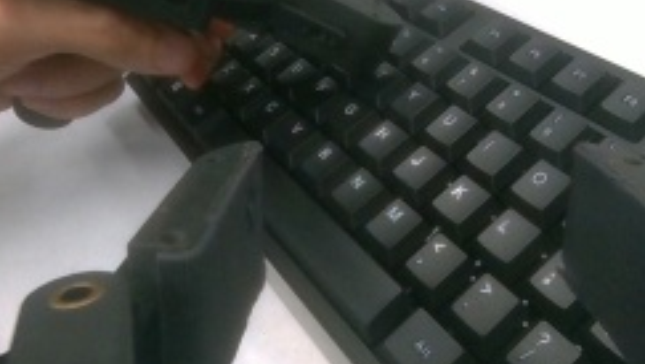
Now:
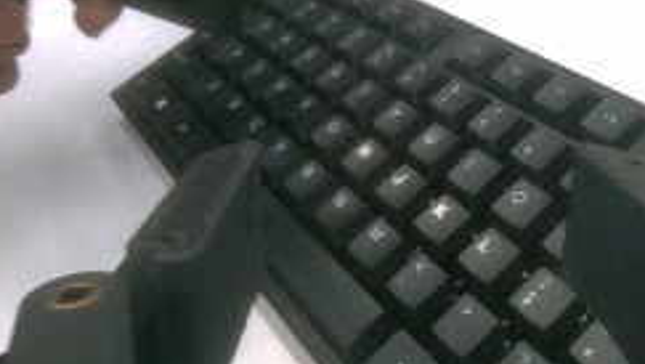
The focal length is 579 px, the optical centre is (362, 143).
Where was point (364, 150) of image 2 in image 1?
[382, 131]
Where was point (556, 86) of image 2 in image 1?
[575, 69]
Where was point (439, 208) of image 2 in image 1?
[457, 189]
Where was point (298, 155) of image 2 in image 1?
[315, 136]
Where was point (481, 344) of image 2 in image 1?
[501, 323]
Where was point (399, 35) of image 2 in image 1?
[416, 19]
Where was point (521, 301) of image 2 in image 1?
[541, 281]
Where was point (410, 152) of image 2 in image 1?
[428, 134]
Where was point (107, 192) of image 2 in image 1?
[122, 174]
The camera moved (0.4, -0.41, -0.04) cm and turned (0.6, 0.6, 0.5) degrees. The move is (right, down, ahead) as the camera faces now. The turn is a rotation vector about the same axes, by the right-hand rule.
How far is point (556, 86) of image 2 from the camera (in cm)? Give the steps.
In image 1: (575, 69)
Lens distortion: small
Corrected for the turn = (575, 69) rotated by (-0.6, -0.6, -0.5) degrees = (567, 74)
Shift in y = 74 - 86 = -12 px
Pixels from centre = 74 - 143 = -69 px
Depth = (focal length · move down - pixels from centre · move ahead) / shift = (579 · (-0.41) - (-69) · (-0.04)) / (-12) = (-237.39 - 2.76) / (-12) = -240.15 / (-12) = 20.0 cm
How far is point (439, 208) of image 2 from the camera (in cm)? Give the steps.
In image 1: (457, 189)
Lens distortion: small
Corrected for the turn = (457, 189) rotated by (-0.6, -0.6, -0.5) degrees = (451, 194)
Shift in y = 194 - 208 = -14 px
Pixels from centre = 194 - 143 = 51 px
Depth = (focal length · move down - pixels from centre · move ahead) / shift = (579 · (-0.41) - 51 · (-0.04)) / (-14) = (-237.39 - (-2.04)) / (-14) = -235.35 / (-14) = 16.8 cm
